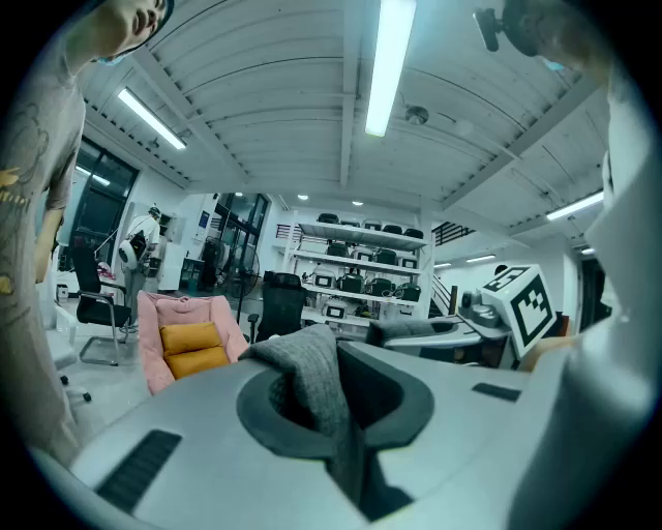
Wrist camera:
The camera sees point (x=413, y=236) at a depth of 224 centimetres.
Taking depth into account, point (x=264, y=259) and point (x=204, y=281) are 320 centimetres apart.
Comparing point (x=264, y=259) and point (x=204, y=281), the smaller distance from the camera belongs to point (x=204, y=281).
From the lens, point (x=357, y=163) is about 211 centimetres away.
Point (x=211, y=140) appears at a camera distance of 158 centimetres.
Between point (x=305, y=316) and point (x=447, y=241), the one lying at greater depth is point (x=447, y=241).
